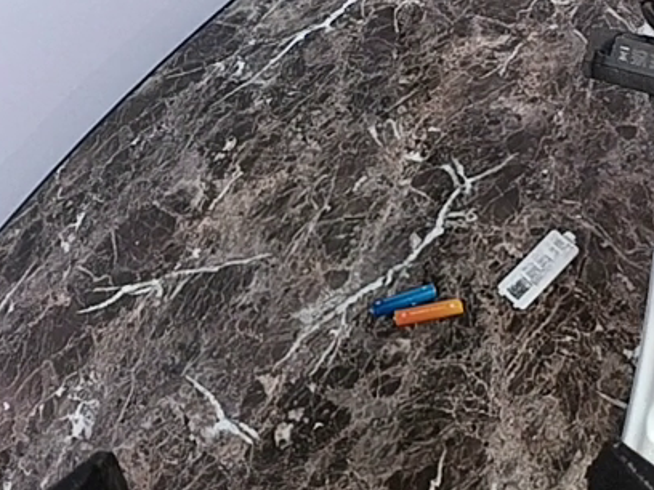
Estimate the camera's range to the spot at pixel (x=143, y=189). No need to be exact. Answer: Approximately 0.47 meters.
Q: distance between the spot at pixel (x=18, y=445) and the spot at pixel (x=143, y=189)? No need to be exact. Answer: About 0.25 meters apart.
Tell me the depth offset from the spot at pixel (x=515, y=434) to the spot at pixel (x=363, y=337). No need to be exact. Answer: Close to 0.06 meters.
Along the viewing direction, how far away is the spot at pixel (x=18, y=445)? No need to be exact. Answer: Looks like 0.37 meters.
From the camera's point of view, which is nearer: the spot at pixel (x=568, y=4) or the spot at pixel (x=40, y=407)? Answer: The spot at pixel (x=40, y=407).
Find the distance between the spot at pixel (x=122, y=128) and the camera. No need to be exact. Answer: Its depth is about 0.53 meters.
